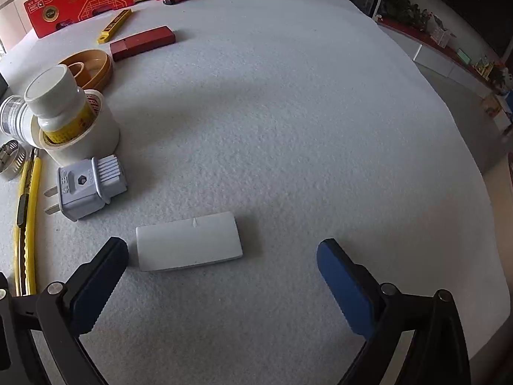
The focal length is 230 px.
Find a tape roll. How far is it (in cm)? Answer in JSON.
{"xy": [88, 142], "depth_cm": 11.6}
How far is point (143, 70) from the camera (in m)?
0.185
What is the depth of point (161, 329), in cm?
9.1
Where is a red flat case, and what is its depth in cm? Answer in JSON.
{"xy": [143, 43], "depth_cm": 19.4}
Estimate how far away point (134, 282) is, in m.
0.102
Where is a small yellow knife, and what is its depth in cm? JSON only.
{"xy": [114, 26], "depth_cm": 23.0}
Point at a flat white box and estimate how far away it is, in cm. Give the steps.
Location: (187, 245)
Edge pixels: (180, 220), (188, 268)
Apparent size = √((188 − 180)² + (268 − 220)²) = 49 px
Real size ≈ 2.4 cm
Depth = focal length × real size / apparent size = 230 × 2.4 / 49 = 11.3 cm
